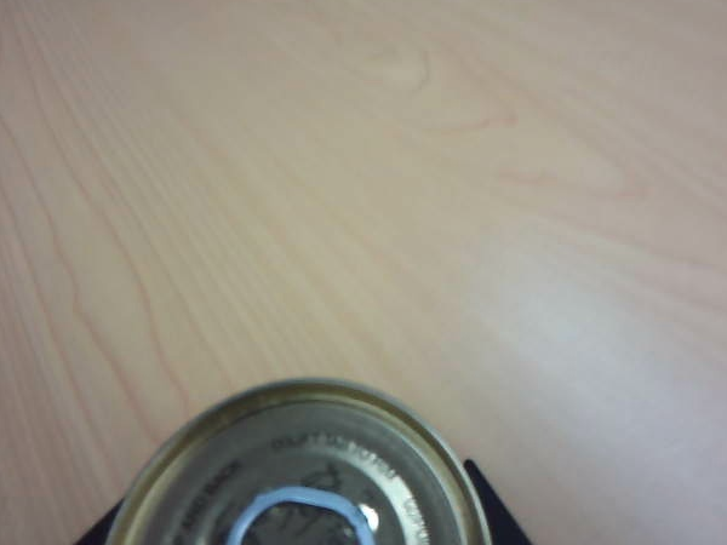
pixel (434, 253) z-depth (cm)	23.1
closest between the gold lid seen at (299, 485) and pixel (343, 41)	gold lid seen at (299, 485)
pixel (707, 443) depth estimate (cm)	16.8
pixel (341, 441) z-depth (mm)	87
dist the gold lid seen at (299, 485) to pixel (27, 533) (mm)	144
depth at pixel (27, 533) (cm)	17.7
